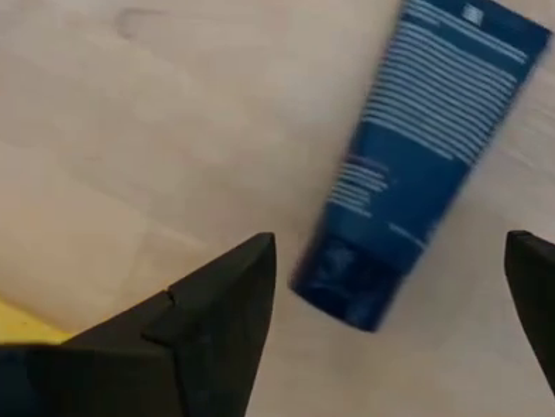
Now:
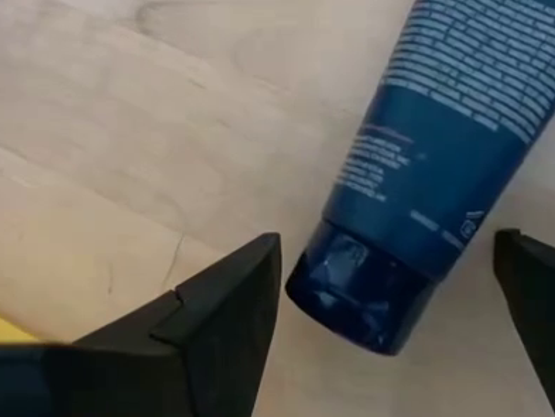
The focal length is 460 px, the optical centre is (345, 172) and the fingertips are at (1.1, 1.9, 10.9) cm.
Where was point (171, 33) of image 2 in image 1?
[149, 39]
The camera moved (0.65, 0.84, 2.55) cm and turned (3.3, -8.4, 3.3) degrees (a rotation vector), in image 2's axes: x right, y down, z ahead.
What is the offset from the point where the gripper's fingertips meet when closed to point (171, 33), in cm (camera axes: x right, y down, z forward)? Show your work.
Same point in image 1: (149, 39)
Lens distortion: small
Corrected for the turn = (149, 39) rotated by (-3.3, 8.4, -3.3) degrees = (221, 82)
Parallax in x = 221 - 171 = 50 px
Pixels from centre = 221 - 345 = -124 px
Depth = (focal length × move right - pixels from centre × move ahead) / parallax = (460 × 0.65 - (-124) × 2.55) / 50 = (299 - (-316.2)) / 50 = 615.2 / 50 = 12.3 cm
Right of the camera = (x - centre x) × depth / focal length = (171 - 345) × 12.3 / 460 = -4.7 cm
Down from the camera = (y - centre y) × depth / focal length = (33 - 172) × 12.3 / 460 = -3.7 cm
Offset = (right, down, depth) - fingertips = (-4.7, -3.7, 12.3) - (1.1, 1.9, 10.9) = (-5.8, -5.6, 1.4) cm
Between the fingers? no
